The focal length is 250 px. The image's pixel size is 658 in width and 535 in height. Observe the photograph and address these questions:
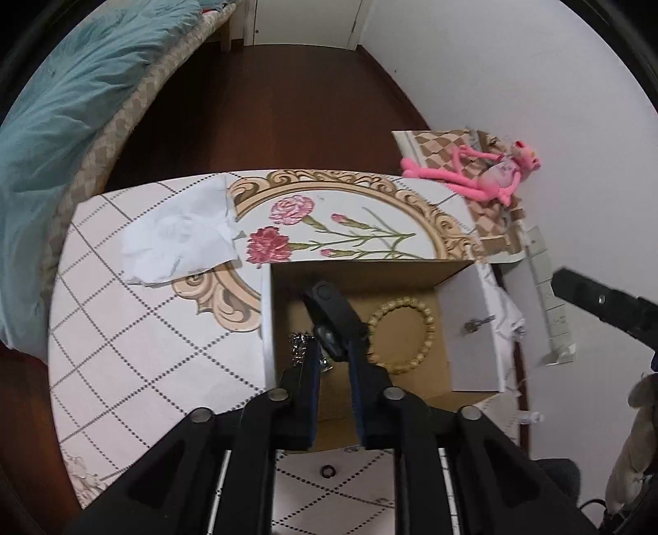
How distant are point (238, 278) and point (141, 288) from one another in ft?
0.337

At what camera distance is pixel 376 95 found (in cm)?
118.3

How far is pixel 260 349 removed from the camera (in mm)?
202

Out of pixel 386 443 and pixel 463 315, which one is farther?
pixel 463 315

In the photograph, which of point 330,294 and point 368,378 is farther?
point 330,294

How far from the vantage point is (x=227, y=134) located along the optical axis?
0.847 metres

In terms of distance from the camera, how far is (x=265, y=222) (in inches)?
9.60

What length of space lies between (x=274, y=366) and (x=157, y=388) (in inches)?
5.22

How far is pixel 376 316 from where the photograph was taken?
0.224 m

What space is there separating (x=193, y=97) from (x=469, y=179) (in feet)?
4.363

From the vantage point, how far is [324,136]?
942 mm

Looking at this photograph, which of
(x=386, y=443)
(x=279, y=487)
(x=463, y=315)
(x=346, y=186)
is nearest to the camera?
(x=386, y=443)

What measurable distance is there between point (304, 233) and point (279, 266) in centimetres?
9.5

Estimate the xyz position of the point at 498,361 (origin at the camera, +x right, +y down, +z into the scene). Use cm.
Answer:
(13.6, 6.7, 16.5)

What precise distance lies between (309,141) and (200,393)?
98.4cm

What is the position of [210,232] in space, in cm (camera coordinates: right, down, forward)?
(-11.5, -4.5, 21.9)

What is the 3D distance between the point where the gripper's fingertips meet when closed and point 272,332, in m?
0.036

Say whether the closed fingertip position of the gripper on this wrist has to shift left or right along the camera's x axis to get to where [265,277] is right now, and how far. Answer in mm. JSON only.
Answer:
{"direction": "left", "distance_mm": 40}

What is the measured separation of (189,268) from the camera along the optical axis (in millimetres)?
205

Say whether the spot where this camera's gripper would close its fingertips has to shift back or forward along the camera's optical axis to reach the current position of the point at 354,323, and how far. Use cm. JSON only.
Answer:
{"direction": "forward", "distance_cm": 4.3}

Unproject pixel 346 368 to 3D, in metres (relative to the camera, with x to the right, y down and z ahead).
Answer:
(0.013, 0.077, 0.209)

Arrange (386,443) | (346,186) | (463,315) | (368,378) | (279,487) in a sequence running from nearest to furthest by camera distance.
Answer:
1. (386,443)
2. (368,378)
3. (279,487)
4. (463,315)
5. (346,186)

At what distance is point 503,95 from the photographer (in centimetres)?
54.8

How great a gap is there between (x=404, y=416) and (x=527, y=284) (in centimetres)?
85.5

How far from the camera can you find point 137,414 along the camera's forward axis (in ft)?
0.500

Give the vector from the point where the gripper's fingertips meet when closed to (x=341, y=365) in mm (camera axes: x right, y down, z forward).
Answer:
(9, 39, 79)

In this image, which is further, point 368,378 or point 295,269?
point 295,269
